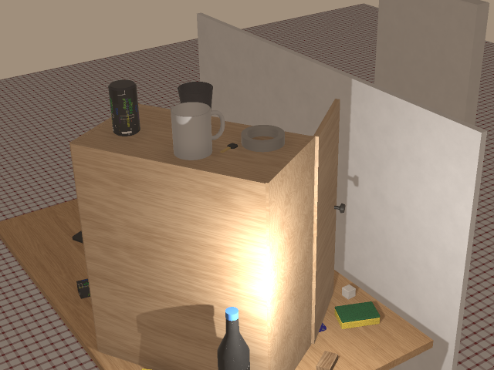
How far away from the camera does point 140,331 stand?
2033mm

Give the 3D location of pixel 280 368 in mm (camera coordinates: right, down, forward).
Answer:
(83, 455, 1956)

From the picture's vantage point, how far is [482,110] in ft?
18.054

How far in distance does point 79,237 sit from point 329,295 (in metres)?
0.892

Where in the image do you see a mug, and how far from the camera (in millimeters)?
[194,130], 1733 millimeters

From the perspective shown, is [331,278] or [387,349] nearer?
[387,349]

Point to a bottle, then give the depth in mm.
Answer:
(233, 345), 1812 mm

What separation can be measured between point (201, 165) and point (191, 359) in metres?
0.546

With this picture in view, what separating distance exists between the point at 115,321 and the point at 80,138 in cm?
50.3

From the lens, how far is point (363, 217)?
7.909 ft

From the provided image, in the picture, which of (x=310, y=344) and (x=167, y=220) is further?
(x=310, y=344)

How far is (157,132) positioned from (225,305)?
17.46 inches

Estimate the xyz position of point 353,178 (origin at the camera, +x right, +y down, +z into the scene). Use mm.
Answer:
(324, -20, 2395)

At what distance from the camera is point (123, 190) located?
1.848 m

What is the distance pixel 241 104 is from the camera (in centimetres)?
283.4

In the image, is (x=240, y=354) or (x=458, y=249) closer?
(x=240, y=354)

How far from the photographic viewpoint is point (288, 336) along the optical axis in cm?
196.3

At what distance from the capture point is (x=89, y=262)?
2007mm

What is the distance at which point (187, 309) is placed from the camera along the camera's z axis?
1.921m
